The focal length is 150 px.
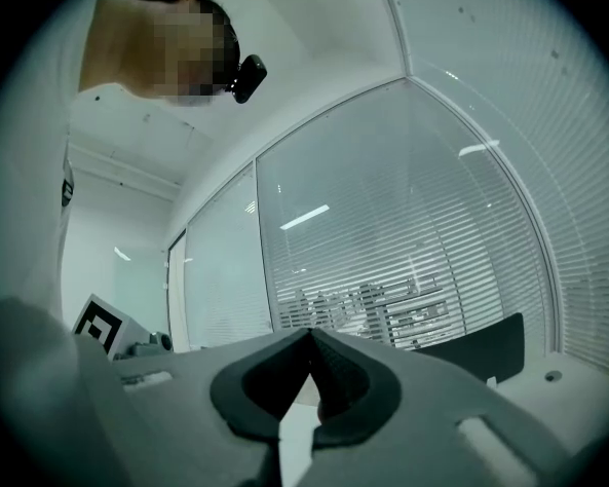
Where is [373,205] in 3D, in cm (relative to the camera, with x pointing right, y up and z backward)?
(28.1, 15.6, -59.3)

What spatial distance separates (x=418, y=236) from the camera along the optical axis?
48.4 cm

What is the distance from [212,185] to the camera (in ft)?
4.408

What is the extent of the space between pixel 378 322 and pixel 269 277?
1.779ft

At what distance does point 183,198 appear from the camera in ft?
5.862

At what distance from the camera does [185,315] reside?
1.206 metres

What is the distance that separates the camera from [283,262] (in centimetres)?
75.5

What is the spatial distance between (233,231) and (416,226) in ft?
3.390

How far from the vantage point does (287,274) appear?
730mm

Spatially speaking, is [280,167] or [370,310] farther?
[280,167]

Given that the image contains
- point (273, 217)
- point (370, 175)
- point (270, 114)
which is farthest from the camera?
point (270, 114)

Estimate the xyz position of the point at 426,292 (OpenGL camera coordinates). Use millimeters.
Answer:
(422, -167, -434)

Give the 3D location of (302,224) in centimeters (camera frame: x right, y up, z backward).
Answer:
(-1.0, 9.2, -74.6)

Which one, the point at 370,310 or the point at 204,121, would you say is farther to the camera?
the point at 204,121

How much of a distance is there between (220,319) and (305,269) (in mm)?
734

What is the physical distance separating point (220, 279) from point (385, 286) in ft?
3.294

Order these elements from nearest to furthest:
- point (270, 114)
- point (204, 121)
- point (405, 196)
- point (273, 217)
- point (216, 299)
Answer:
point (405, 196), point (273, 217), point (216, 299), point (270, 114), point (204, 121)

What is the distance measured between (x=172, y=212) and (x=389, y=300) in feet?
9.520

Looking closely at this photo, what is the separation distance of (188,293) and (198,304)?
0.254 meters

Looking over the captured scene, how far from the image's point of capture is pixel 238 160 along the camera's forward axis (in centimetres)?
118.3

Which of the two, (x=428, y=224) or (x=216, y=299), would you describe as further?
(x=216, y=299)

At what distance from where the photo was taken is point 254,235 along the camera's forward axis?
891 millimetres

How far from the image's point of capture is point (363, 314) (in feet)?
1.735
